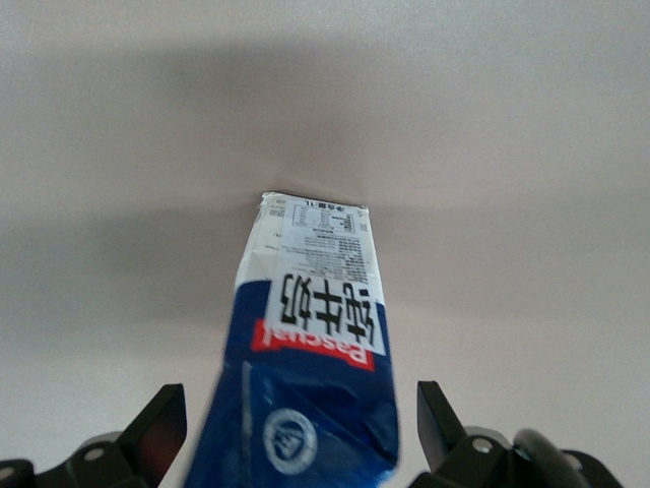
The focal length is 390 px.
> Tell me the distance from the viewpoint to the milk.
Somewhere near 151 mm.
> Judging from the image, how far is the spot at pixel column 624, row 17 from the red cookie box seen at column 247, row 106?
I can't see the red cookie box here.
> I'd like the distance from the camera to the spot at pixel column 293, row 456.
I'd say 123 mm.
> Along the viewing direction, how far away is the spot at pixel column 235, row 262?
Close to 301 mm.
